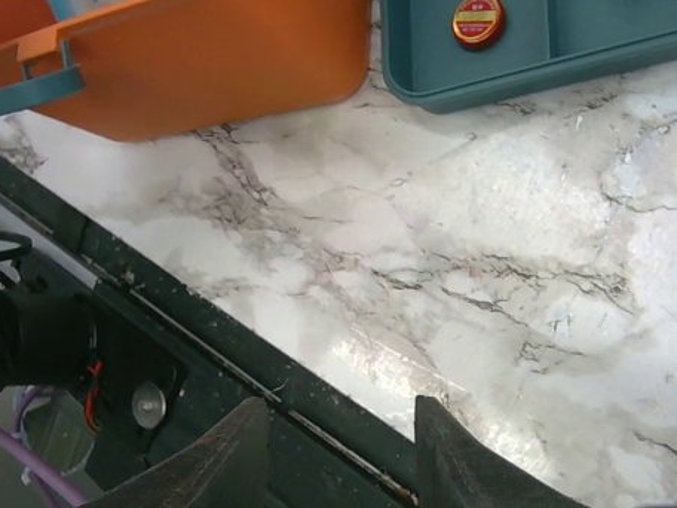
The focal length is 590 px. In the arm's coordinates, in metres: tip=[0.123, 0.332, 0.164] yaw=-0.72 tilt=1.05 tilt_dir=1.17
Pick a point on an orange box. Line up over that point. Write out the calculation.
Orange box: pixel (213, 49)
Where the gripper would land: (500, 400)
Error right in the picture ≈ -0.101 m
Error up in the picture ≈ 0.161 m
Picture right, in the arm's axes = (cos(yaw), sin(yaw)) = (cos(-0.72), sin(-0.72)) = (0.752, -0.659)
Picture up, in the arm's axes = (-sin(yaw), cos(yaw)) = (0.659, 0.752)
Move = error right × picture right + error up × picture up = -0.101 × (0.752, -0.659) + 0.161 × (0.659, 0.752) = (0.030, 0.188) m
Goal = tip + move = (0.123, 0.332) + (0.030, 0.188) = (0.153, 0.520) m
Distance to move = √(0.030² + 0.188²) = 0.190 m
Lined up before moving (within 0.02 m)? 0.190 ≥ 0.02, so no
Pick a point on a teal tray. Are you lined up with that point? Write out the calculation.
Teal tray: pixel (569, 34)
Where the gripper would land: (500, 400)
Error right in the picture ≈ 0.041 m
Error up in the picture ≈ 0.168 m
Picture right, in the arm's axes = (cos(yaw), sin(yaw)) = (cos(-0.72), sin(-0.72)) = (0.752, -0.659)
Picture up, in the arm's axes = (-sin(yaw), cos(yaw)) = (0.659, 0.752)
Move = error right × picture right + error up × picture up = 0.041 × (0.752, -0.659) + 0.168 × (0.659, 0.752) = (0.142, 0.099) m
Goal = tip + move = (0.123, 0.332) + (0.142, 0.099) = (0.265, 0.431) m
Distance to move = √(0.142² + 0.099²) = 0.173 m
Lined up (within 0.02 m)? 0.173 ≥ 0.02, so no
